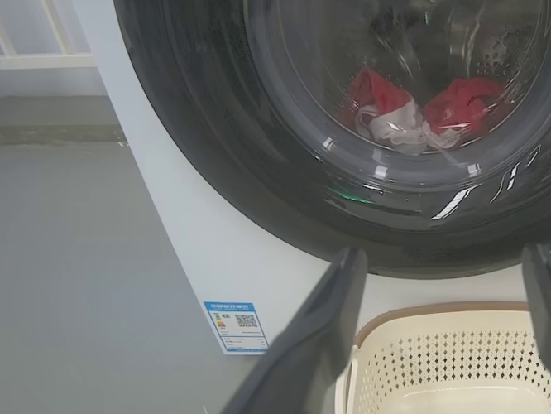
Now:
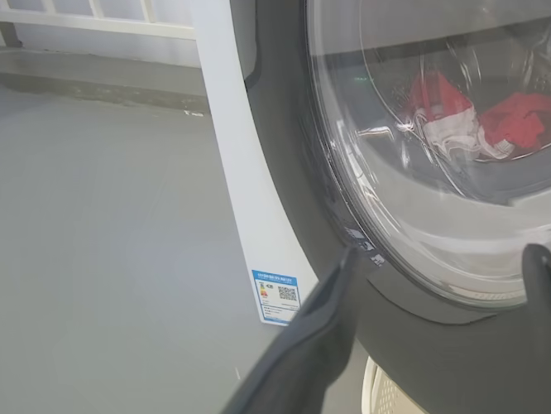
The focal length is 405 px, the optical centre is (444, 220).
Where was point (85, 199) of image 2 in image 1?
[18, 251]
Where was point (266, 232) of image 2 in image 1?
[212, 259]
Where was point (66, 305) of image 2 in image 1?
[9, 369]
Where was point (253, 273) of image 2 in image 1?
[205, 305]
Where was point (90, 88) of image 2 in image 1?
[12, 131]
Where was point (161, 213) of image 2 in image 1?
[103, 254]
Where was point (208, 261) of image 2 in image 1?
[160, 298]
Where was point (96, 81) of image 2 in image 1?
[17, 124]
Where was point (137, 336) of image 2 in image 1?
[91, 390]
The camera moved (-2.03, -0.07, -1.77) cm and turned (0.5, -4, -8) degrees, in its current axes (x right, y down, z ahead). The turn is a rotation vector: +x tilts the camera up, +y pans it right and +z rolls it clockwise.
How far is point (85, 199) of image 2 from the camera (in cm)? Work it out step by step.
In image 1: (18, 251)
Lens distortion: too large to triangulate
Depth ≈ 78.2 cm
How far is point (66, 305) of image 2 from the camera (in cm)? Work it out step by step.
In image 1: (9, 369)
Lens distortion: too large to triangulate
Depth ≈ 58.9 cm
